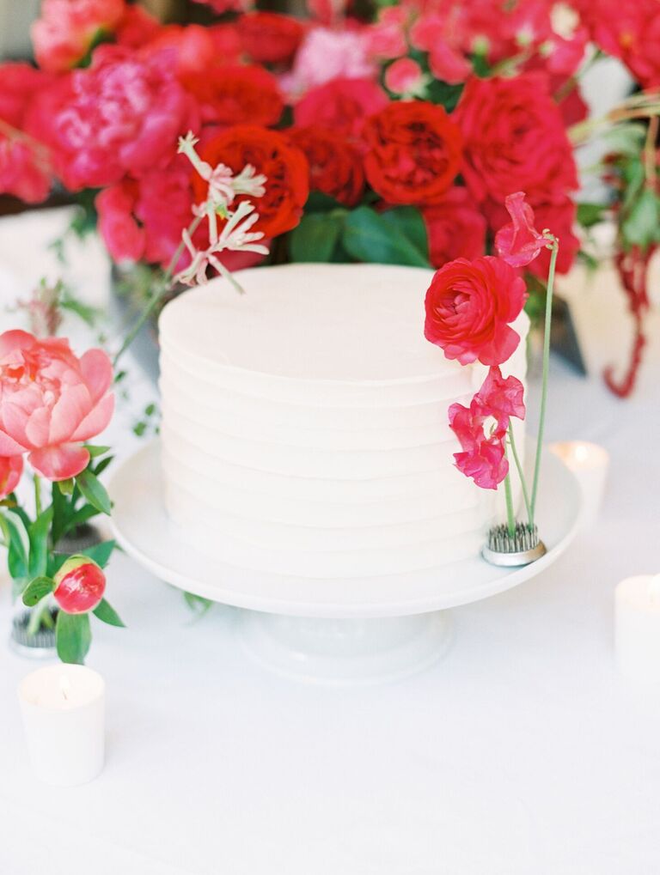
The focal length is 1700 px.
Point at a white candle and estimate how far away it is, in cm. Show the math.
Pixel: (64, 723)
Opposite edges: (58, 664), (70, 786)
Size in pixels = sqrt((70 - 58)**2 + (786 - 664)**2) = 123 px
Real size ~ 6.3 cm
Depth = focal length * real size / size in pixels = 1700 * 6.3 / 123 = 87.1 cm
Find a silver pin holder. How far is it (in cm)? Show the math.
Pixel: (513, 546)
Opposite edges: (481, 550), (543, 543)
Size in pixels = sqrt((543 - 481)**2 + (550 - 543)**2) = 62 px
Real size ~ 3.3 cm
Depth = focal length * real size / size in pixels = 1700 * 3.3 / 62 = 90.5 cm
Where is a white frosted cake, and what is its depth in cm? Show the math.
Pixel: (318, 424)
Opposite edges: (176, 298), (470, 555)
Size in pixels = sqrt((470 - 176)**2 + (555 - 298)**2) = 390 px
Real size ~ 20.8 cm
Depth = focal length * real size / size in pixels = 1700 * 20.8 / 390 = 90.7 cm
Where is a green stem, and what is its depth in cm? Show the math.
Pixel: (544, 371)
Opposite edges: (533, 518), (554, 240)
Size in pixels = sqrt((554 - 533)**2 + (518 - 240)**2) = 279 px
Real size ~ 14.6 cm
Depth = focal length * real size / size in pixels = 1700 * 14.6 / 279 = 89.0 cm
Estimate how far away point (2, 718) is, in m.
0.925
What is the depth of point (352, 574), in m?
0.901
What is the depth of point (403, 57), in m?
1.264
